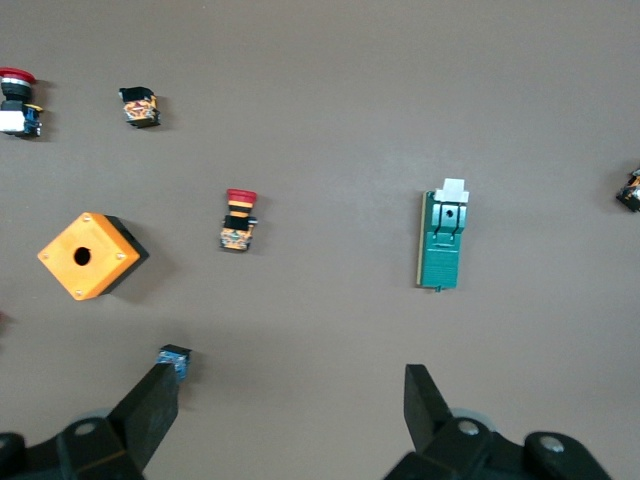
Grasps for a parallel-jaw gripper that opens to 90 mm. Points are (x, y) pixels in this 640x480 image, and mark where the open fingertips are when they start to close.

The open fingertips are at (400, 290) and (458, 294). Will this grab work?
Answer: No

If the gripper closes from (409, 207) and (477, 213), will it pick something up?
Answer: Yes

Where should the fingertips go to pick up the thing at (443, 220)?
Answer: [[414, 236], [465, 240]]

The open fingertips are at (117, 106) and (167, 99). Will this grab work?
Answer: Yes

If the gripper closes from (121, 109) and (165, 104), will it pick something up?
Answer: Yes

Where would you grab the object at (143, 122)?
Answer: [[114, 107], [171, 112]]

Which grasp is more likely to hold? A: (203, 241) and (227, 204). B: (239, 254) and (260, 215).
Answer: B

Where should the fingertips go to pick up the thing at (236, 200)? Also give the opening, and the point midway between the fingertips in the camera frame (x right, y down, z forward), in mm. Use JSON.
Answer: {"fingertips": [[220, 216], [266, 224]], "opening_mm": 59, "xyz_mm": [-102, -30, 497]}

